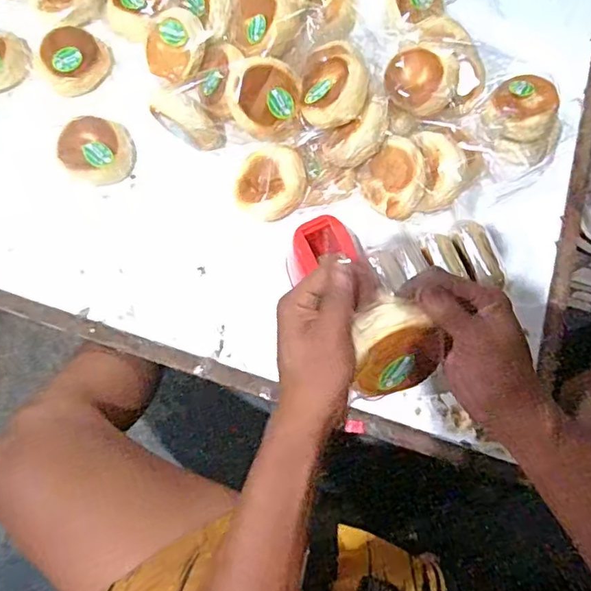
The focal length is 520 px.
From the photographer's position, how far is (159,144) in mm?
685

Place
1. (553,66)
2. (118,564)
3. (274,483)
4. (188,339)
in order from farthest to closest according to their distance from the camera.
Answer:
(553,66) → (188,339) → (118,564) → (274,483)

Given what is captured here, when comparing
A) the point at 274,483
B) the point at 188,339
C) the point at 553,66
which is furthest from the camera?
the point at 553,66

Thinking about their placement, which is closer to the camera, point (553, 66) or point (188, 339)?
point (188, 339)

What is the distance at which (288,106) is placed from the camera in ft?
1.99

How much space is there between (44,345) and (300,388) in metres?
0.67

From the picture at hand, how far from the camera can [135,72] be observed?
2.288 ft

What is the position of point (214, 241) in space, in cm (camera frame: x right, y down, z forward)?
(-10.2, -7.0, 65.7)

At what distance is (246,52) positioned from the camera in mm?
638

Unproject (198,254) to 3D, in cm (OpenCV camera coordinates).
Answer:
(-12.1, -5.3, 65.6)

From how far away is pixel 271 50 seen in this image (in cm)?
63.0

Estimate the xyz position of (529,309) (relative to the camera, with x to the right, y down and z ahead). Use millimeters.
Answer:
(285, 15, 636)

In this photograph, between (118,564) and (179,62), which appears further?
(179,62)

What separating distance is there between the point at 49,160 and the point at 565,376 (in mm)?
702

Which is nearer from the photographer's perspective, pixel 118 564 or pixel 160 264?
pixel 118 564

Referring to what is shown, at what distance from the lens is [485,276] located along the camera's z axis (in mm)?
558

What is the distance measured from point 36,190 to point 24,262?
102 mm

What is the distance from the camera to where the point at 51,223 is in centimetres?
66.3

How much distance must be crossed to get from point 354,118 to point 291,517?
41.2 centimetres

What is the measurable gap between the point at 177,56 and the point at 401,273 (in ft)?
1.31

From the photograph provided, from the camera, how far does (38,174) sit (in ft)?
2.23

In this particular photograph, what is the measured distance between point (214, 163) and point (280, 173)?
0.11m

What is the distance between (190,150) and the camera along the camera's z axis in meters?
0.68
